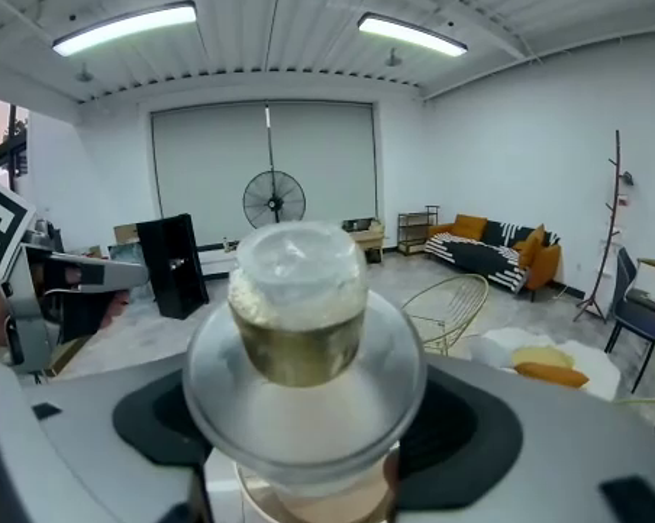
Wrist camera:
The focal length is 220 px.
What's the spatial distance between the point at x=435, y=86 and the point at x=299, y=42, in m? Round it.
2.42
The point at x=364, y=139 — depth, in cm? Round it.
334
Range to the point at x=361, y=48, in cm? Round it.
198
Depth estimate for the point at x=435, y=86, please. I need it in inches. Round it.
111
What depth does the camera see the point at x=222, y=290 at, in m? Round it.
2.69
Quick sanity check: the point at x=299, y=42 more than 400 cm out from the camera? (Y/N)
N
